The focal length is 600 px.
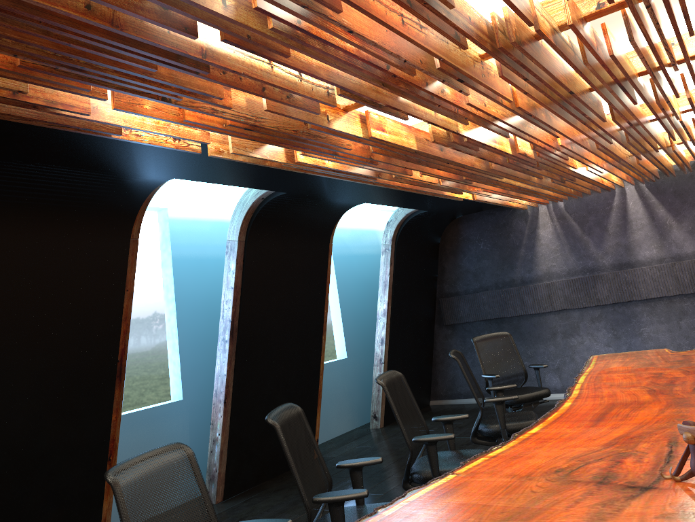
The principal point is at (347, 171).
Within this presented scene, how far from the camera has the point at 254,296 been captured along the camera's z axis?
6635 millimetres

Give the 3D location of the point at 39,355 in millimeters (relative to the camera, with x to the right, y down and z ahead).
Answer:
(-2412, 1433, 4654)

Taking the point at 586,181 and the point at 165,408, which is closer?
the point at 165,408

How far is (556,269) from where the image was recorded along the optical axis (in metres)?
9.33

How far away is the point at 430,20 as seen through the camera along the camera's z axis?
2.71m

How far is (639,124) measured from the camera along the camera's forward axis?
18.2ft

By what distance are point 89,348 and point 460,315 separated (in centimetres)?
661

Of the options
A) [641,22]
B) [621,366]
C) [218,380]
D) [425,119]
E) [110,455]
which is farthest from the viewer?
[218,380]

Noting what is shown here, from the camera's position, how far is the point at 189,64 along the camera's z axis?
8.99 ft

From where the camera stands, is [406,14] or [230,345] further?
[230,345]

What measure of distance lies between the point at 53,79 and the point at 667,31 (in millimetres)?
4622

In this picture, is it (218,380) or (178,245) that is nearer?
(218,380)

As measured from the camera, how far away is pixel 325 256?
25.3 ft

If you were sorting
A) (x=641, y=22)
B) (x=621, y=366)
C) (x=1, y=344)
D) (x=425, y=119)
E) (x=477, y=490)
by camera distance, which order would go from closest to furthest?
(x=477, y=490) → (x=641, y=22) → (x=425, y=119) → (x=1, y=344) → (x=621, y=366)

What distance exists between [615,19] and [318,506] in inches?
155

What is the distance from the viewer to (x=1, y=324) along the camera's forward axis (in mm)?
4422

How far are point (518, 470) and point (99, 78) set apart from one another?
280 cm

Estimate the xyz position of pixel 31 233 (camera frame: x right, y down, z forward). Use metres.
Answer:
(-2.44, 0.48, 4.59)

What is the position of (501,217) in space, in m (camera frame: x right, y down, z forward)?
(2.57, 0.76, 9.92)

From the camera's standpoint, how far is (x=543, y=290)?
369 inches

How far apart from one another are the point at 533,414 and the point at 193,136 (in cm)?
398

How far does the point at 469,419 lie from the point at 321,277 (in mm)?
3152

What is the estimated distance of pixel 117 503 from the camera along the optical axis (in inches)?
94.6
